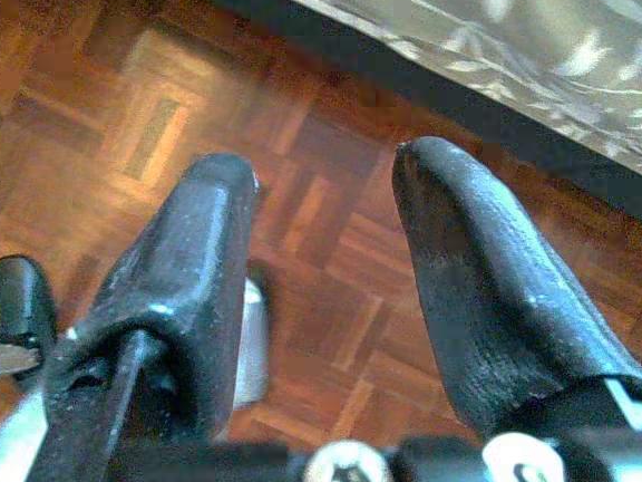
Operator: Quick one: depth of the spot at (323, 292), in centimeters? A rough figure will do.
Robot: That's 72 cm.
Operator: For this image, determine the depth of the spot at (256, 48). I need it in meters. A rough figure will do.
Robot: 0.66 m from the camera.
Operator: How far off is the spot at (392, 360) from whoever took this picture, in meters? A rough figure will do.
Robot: The camera is 0.74 m from the spot at (392, 360).
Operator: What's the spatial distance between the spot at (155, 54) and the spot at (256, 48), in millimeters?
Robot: That's roughly 149 mm.
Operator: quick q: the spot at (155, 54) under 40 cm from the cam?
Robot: No.
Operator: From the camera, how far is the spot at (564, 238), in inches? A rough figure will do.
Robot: 30 in, roughly.
